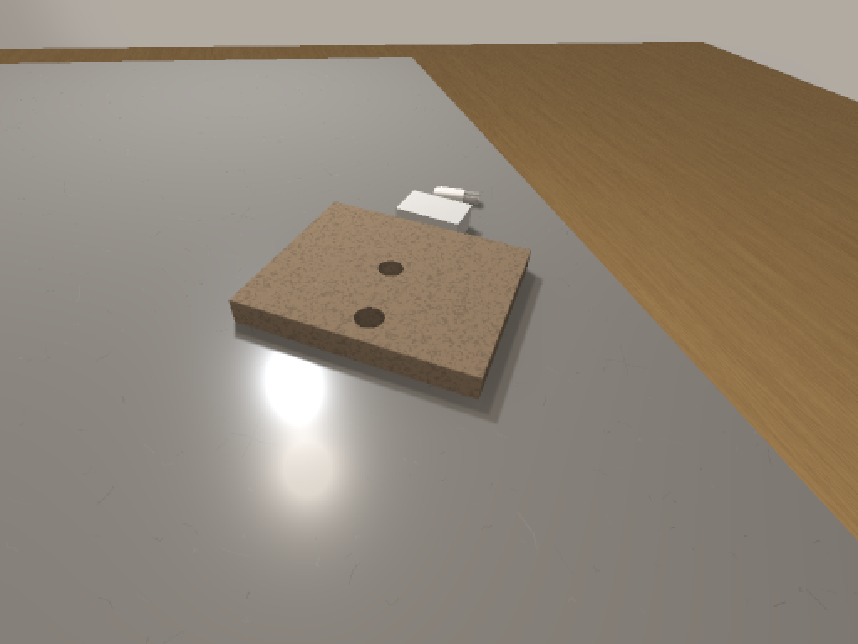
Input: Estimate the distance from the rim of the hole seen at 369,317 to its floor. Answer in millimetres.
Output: 16
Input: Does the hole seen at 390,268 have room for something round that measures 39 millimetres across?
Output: No
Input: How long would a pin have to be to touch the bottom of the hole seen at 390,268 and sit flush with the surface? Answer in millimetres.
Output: 10
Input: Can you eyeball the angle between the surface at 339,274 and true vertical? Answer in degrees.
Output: 90
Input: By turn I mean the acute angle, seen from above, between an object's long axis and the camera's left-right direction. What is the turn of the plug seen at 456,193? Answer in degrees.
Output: 9
